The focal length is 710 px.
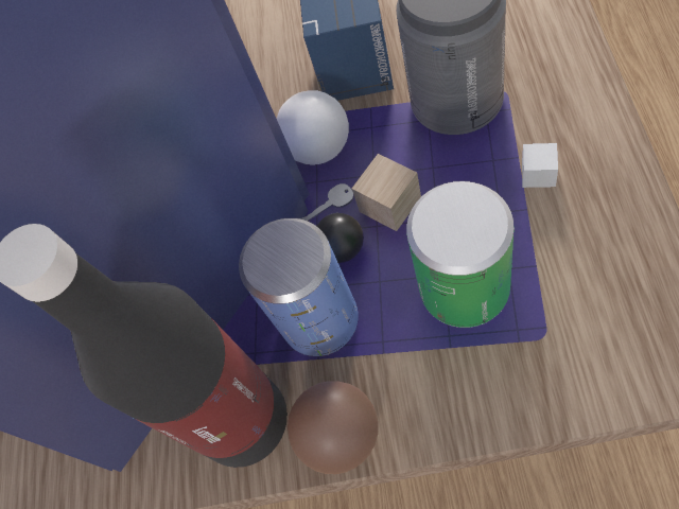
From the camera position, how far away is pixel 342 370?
57.4 centimetres

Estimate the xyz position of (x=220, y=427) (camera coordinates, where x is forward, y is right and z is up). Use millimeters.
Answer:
(462, -78, -113)

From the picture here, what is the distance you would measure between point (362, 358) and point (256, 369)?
4.13 inches

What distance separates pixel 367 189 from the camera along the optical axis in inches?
23.54

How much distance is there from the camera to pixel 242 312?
2.015 ft

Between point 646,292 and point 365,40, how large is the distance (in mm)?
320

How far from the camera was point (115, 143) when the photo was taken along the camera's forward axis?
409mm

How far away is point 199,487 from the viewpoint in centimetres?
55.4

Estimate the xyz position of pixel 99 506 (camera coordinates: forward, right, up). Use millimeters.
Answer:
(563, -190, -199)

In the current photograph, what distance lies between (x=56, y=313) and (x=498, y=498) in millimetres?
1140

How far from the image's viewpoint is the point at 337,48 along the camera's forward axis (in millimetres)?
634

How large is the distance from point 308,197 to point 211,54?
0.23 m

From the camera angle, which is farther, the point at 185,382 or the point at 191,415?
the point at 191,415

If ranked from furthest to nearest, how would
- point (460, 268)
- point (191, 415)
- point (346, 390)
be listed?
point (346, 390)
point (460, 268)
point (191, 415)

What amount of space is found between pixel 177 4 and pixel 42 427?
0.28m

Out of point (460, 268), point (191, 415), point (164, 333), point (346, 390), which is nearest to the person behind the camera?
point (164, 333)

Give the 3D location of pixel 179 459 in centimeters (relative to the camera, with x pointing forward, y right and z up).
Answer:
(56.7, -12.7, -16.4)

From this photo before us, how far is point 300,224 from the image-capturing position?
1.636ft

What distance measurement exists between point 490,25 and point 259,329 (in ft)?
1.01

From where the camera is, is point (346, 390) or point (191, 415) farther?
point (346, 390)

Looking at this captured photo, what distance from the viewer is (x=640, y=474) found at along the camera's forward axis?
1.27 m

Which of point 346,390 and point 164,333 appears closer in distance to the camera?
point 164,333

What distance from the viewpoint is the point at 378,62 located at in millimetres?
655
